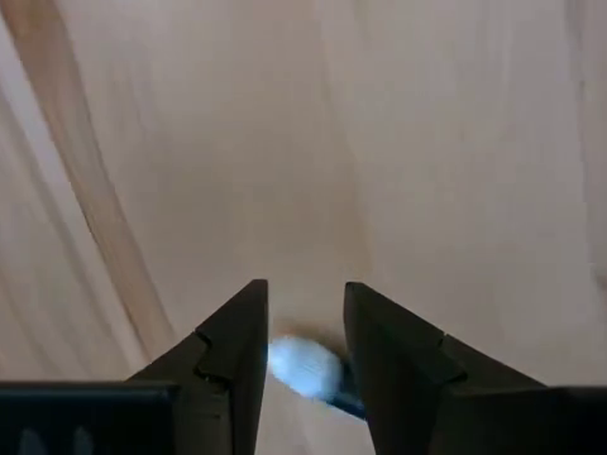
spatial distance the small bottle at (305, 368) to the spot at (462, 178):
9.0 centimeters
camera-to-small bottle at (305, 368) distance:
14.6 centimeters
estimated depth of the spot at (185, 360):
6.3 centimeters
